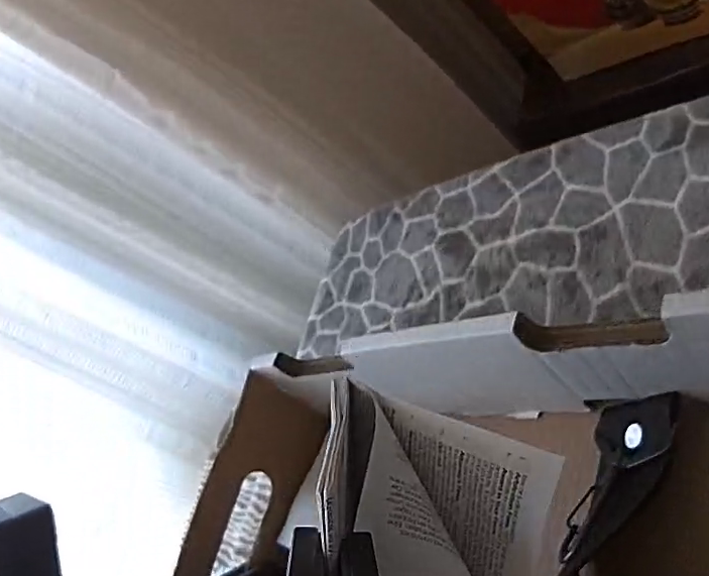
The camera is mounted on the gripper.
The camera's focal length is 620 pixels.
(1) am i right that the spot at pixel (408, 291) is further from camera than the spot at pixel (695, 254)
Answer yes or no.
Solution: yes
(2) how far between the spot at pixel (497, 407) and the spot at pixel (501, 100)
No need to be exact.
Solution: The distance is about 54 centimetres.
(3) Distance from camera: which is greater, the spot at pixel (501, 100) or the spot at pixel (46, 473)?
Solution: Looks like the spot at pixel (501, 100).
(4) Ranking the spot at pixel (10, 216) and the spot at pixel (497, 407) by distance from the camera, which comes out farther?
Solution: The spot at pixel (10, 216) is further away.
